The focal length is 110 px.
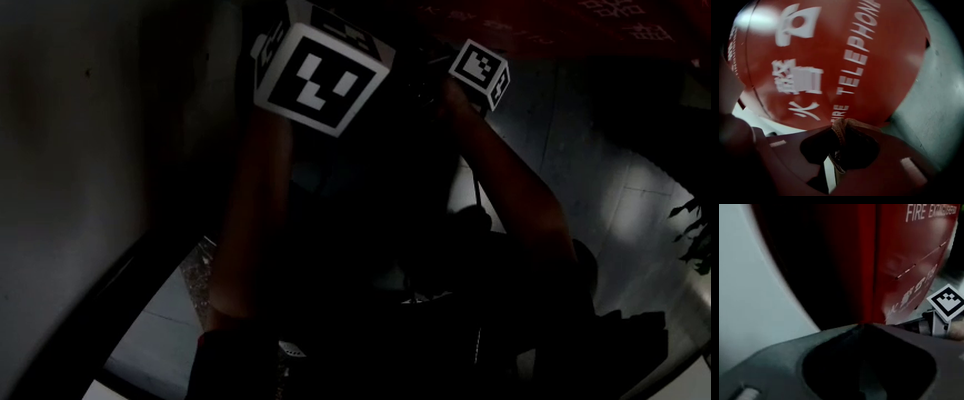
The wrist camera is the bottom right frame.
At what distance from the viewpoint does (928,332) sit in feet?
0.553

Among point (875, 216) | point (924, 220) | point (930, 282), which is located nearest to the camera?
point (875, 216)

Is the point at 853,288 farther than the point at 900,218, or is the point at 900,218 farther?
the point at 853,288

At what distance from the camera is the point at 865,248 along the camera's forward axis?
0.242 ft

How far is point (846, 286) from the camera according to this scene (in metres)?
0.144

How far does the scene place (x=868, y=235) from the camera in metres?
0.066

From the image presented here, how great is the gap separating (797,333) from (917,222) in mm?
180

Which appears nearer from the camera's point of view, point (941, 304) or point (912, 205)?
point (912, 205)

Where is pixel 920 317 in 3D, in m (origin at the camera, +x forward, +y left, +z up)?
(0.421, -0.341, -0.087)

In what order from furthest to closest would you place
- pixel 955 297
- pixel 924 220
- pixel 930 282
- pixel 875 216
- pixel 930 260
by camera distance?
pixel 930 282, pixel 930 260, pixel 955 297, pixel 924 220, pixel 875 216

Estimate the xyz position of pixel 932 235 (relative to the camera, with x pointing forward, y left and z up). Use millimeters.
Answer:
(111, -142, 98)

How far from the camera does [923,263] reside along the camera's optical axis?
0.157 meters

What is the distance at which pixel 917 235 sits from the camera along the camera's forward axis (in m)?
0.091

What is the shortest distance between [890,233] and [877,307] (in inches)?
4.38

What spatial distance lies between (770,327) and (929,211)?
21.0 centimetres

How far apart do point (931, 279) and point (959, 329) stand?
0.240 meters

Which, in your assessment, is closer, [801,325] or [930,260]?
[801,325]

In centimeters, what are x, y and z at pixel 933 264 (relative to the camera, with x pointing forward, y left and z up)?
(20.7, -23.4, 8.5)

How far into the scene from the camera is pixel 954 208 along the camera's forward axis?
3.70 inches

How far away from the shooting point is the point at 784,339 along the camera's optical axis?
4.81 inches

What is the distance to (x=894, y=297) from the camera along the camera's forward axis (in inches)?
6.79

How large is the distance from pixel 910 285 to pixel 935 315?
0.075m

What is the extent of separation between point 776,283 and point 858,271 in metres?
0.067
